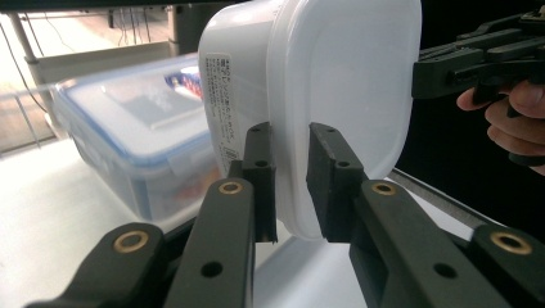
Is it the case that pixel (x=49, y=51) is closer to the camera than pixel (x=339, y=94)? Write 1 for yes and 0 for no.
0

In three-dimensional space, how far apart are pixel (x=400, y=55) and pixel (x=339, y=94) (centimetres)?
about 5.1 centimeters

I want to know how far pixel (x=14, y=21) is from the camera. Use centimetres.
about 118.6 centimeters

Estimate the distance from the camera to pixel (x=151, y=55). Use centimetres.
about 162.1 centimeters

Which is farther away in this picture, pixel (x=494, y=30) or pixel (x=139, y=150)?
pixel (x=494, y=30)

Pixel (x=400, y=55) — depth (centimetres)?
about 17.5 centimeters

